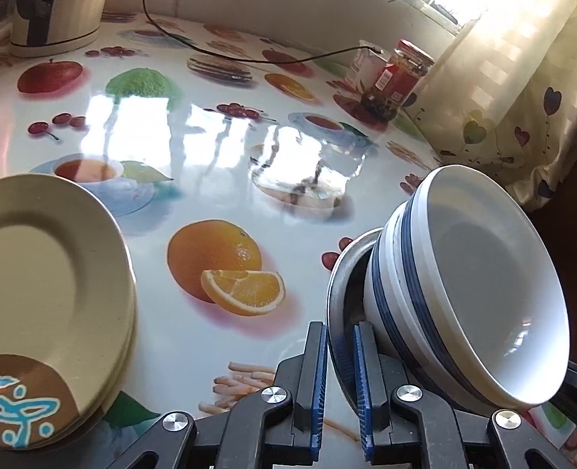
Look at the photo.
(1) Which of the spot at [552, 54] or the spot at [338, 214] is the shorter distance from the camera? Reply in plain English.
Solution: I'd say the spot at [338, 214].
(2) What's the distance from my viewpoint to the spot at [282, 96]? Reply in plain English.
Solution: About 396 mm from the camera.
(3) How far off is the spot at [282, 96] from the spot at [338, 214]? Reply in plain English.
Solution: Around 206 mm.
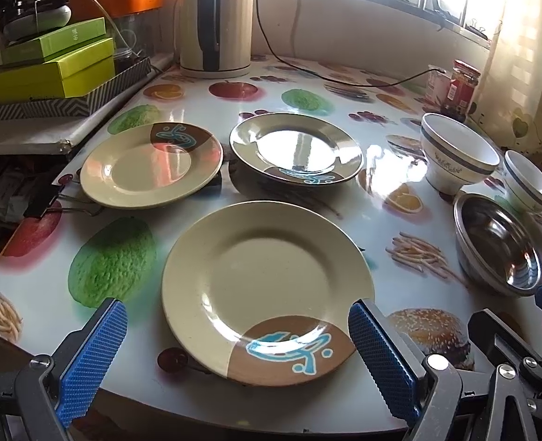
(4) Which of the spot at [255, 70] or the spot at [464, 330] is the shorter distance from the camera? Reply in plain English.
Solution: I'd say the spot at [464, 330].
(5) What's the distance from my viewpoint to the spot at [208, 18]? Reply in plain English.
Solution: About 356 mm from the camera.
(6) How far off is the spot at [199, 236] from the spot at [255, 70]? Reply in plain English.
Solution: Around 465 mm.
